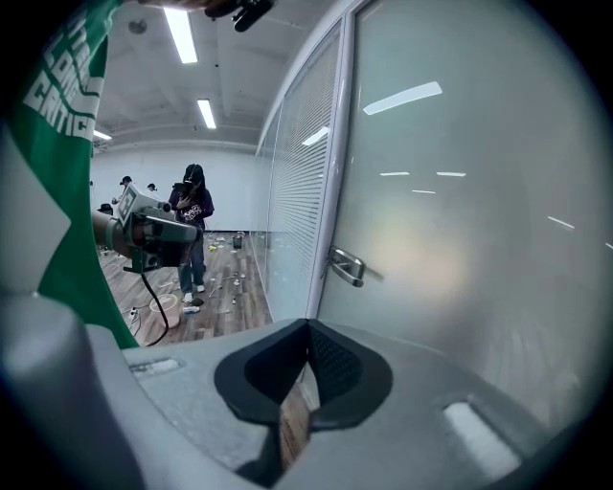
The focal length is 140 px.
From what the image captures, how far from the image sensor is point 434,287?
0.726ft

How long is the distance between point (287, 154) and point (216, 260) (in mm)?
2296

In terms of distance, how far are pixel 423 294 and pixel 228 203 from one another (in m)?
4.569

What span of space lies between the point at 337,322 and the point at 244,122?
4.808 meters

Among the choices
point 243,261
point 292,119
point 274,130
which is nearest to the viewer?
point 292,119

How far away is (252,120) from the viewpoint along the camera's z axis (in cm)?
297.8

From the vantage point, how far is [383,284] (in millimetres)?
332

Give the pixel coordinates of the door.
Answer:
[460, 191]

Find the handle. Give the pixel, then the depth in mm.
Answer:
(347,267), 439 mm

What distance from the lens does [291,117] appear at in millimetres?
873

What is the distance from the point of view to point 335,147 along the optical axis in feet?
1.457

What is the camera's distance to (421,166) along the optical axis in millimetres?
234

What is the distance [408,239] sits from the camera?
0.276 meters

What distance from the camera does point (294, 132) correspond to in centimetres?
81.7

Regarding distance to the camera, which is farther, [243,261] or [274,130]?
[243,261]

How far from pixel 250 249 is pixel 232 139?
322.1 centimetres

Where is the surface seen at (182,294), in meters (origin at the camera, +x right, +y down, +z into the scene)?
(-1.596, 0.609, 1.451)

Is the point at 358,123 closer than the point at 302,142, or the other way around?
the point at 358,123

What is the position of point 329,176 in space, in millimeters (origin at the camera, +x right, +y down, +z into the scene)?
(75, -245, 481)
